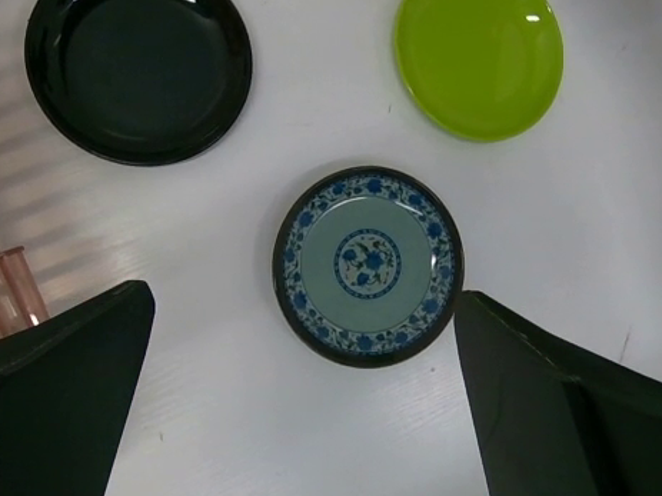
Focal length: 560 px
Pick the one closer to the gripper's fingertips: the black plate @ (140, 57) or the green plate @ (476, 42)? The black plate
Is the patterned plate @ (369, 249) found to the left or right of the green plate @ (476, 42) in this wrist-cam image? Left
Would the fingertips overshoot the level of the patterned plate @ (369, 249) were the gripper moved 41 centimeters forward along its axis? Yes
